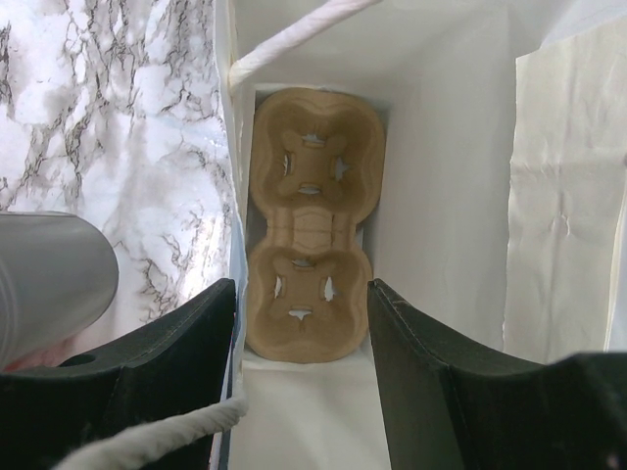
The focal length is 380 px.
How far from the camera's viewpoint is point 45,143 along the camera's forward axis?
31.6 cm

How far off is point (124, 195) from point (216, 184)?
77 mm

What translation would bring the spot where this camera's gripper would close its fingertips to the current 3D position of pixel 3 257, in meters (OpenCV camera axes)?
(-0.156, -0.010, 0.048)

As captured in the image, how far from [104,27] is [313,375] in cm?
33.5

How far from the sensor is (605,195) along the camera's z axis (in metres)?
0.108

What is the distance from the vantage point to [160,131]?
0.328m

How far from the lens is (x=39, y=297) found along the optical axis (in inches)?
8.56

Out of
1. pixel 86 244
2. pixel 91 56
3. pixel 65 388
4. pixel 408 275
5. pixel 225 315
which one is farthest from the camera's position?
pixel 91 56

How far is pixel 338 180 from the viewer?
0.338m

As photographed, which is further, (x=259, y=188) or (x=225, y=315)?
(x=259, y=188)

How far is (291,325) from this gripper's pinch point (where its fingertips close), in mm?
194

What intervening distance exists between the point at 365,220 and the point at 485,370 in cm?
27.9

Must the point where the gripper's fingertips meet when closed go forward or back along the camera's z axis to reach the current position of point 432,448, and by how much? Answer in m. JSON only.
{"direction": "back", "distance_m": 0.078}

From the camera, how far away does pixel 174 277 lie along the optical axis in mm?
337

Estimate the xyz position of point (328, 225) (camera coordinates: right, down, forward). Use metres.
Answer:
(0.010, -0.011, 0.306)

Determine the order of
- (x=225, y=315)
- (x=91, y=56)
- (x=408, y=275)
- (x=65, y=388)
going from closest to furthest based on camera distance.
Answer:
(x=65, y=388), (x=225, y=315), (x=408, y=275), (x=91, y=56)

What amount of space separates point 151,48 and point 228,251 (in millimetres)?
185

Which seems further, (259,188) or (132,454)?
(259,188)

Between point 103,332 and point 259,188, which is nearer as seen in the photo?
point 259,188

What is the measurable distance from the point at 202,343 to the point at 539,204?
0.118m

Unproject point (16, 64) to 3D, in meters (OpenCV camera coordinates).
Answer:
(-0.244, -0.143, 0.309)

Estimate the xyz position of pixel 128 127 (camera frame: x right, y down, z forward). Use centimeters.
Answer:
(-15.9, -9.5, 32.4)

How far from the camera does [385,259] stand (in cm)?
30.6

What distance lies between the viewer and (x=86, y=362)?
0.234ft

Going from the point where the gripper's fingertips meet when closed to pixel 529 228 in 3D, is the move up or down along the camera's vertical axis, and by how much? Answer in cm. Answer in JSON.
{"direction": "up", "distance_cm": 2.3}

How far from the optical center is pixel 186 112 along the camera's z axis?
12.99 inches

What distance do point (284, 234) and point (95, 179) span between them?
170mm
